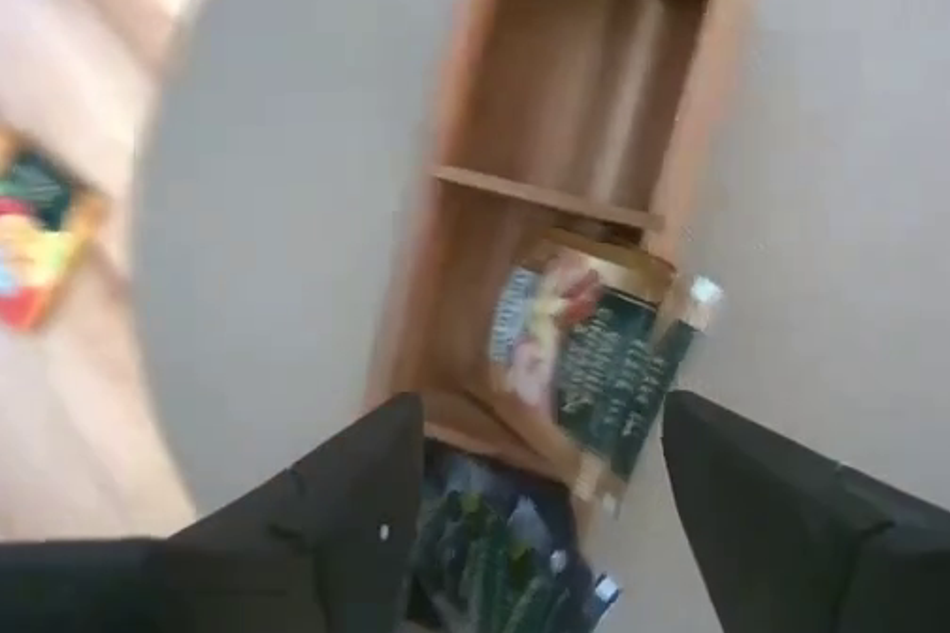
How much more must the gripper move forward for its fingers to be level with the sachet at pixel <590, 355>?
5 cm
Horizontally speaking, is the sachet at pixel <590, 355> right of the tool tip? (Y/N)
Y
